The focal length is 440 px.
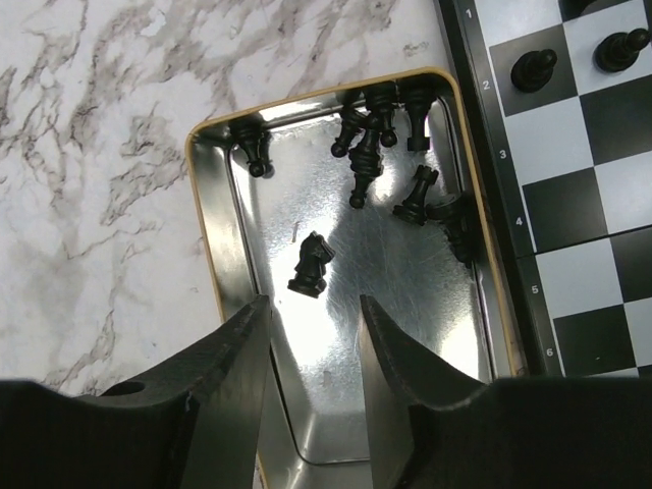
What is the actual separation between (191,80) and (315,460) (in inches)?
8.69

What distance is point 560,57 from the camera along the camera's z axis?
0.189 meters

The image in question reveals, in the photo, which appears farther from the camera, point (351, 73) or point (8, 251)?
point (8, 251)

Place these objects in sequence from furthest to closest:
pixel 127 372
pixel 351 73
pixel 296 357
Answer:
1. pixel 127 372
2. pixel 296 357
3. pixel 351 73

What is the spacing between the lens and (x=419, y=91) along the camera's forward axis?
199 millimetres

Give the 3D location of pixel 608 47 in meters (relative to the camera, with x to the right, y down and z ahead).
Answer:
(0.118, -0.082, 0.181)

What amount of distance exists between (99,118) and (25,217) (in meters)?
0.077

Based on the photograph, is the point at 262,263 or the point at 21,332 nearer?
the point at 262,263

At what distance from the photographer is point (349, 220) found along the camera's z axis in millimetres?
230

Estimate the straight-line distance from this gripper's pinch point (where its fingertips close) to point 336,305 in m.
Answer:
0.089

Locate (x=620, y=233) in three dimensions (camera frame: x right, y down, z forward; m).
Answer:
(0.134, -0.005, 0.195)

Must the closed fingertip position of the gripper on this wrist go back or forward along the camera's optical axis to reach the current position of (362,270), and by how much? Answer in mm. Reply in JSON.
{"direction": "forward", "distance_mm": 83}

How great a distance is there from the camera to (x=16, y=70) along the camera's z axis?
0.830 ft

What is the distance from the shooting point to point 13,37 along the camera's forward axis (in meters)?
0.250

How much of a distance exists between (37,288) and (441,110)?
0.256 meters

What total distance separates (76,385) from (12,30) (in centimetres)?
21.0

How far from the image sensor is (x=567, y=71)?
18.9cm

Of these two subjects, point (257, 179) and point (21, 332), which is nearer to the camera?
point (257, 179)

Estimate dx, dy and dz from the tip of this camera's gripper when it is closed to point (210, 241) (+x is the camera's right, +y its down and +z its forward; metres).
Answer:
(-0.047, -0.022, 0.046)

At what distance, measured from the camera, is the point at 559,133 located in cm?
19.3

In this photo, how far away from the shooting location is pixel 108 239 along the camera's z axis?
0.257 meters

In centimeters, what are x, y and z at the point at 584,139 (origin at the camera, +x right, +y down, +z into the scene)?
(11.4, -4.7, 19.2)

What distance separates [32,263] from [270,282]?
15.0cm

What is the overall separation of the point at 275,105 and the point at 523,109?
0.109m

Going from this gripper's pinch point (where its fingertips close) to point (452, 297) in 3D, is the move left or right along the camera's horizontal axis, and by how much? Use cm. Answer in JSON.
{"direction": "right", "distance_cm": 6.9}

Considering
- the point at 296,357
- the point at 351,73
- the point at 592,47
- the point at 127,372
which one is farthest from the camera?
the point at 127,372

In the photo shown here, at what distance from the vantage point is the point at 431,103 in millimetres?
212
